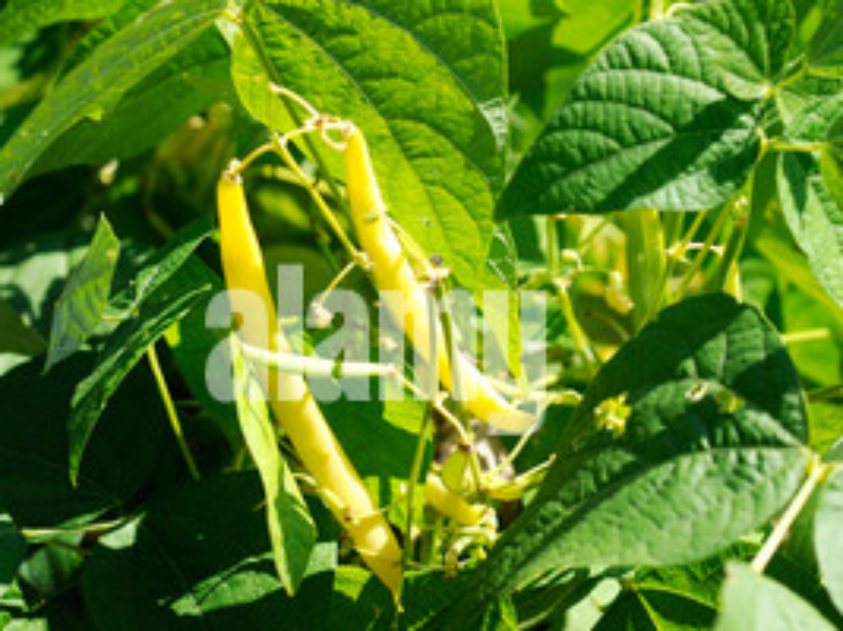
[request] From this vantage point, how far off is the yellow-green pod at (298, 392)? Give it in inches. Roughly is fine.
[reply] Around 21 in.
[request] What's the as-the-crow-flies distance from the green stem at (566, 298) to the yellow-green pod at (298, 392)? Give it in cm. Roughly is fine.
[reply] roughly 10 cm
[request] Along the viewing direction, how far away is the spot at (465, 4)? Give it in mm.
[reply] It's about 516 mm away.
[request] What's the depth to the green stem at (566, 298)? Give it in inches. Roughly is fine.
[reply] Roughly 23 in from the viewpoint.
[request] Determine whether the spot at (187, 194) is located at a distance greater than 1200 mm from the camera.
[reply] no
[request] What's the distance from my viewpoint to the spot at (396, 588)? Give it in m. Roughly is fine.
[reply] Its depth is about 0.56 m.
